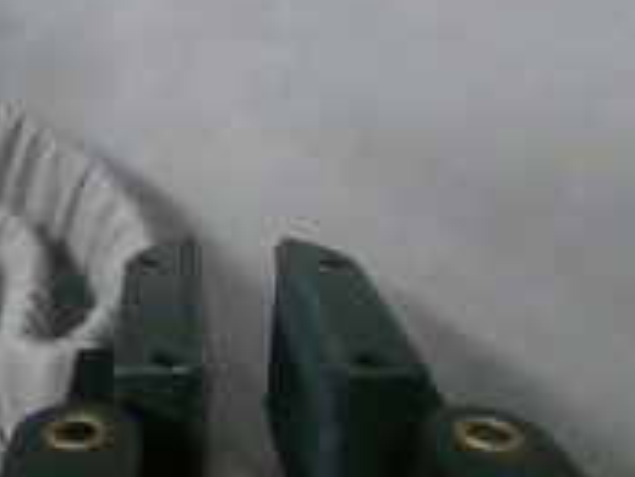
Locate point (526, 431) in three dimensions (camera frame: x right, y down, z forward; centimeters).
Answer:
(1.8, 1.7, 7.5)

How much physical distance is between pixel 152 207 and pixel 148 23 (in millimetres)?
58

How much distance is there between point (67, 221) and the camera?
14.0 centimetres

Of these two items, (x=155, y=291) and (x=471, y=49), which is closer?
(x=155, y=291)

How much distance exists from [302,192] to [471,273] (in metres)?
0.036

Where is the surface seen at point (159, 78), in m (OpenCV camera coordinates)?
(-0.037, -0.037, 0.183)

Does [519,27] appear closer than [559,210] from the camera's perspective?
No

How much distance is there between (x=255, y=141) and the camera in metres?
0.167

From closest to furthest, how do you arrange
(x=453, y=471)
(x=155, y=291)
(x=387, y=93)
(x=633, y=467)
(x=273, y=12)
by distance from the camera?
(x=453, y=471), (x=155, y=291), (x=633, y=467), (x=387, y=93), (x=273, y=12)

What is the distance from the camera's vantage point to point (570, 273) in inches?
5.45

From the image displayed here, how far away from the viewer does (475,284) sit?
0.460 ft

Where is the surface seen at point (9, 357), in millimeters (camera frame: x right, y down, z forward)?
(-43, 17, 105)

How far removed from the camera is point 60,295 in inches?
5.19

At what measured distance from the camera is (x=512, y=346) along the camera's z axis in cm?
13.3

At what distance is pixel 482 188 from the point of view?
0.493 feet

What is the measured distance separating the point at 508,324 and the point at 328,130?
54 mm

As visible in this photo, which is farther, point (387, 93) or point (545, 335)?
point (387, 93)

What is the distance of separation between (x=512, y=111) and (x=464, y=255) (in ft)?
0.105

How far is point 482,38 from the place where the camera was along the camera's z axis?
6.69 inches

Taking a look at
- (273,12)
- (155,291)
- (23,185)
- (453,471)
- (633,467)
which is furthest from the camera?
(273,12)

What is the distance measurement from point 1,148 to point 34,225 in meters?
0.016

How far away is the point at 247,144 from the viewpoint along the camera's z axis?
167 millimetres

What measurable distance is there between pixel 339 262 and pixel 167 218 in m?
0.070
